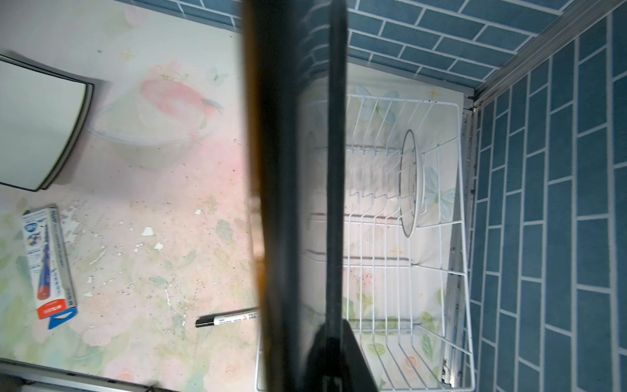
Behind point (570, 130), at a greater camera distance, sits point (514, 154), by 9.6 cm.
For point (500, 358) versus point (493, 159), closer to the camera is point (500, 358).
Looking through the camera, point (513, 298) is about 40.5 cm away.
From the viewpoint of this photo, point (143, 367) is 40.7 cm away.
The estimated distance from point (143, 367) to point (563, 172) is 80.1 cm.
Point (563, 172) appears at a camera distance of 36.4 cm.
